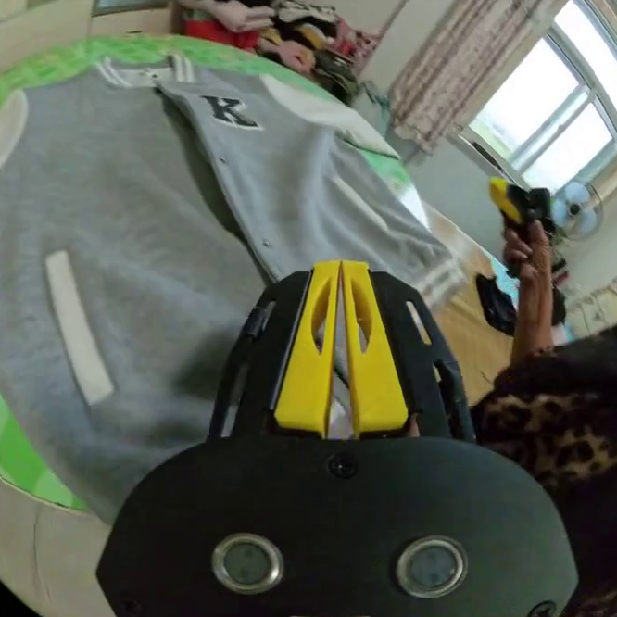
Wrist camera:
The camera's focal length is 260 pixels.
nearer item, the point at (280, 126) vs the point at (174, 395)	the point at (174, 395)
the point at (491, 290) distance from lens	46.2 inches
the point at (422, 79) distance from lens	53.0 inches
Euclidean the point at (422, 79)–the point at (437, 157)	31.2 inches
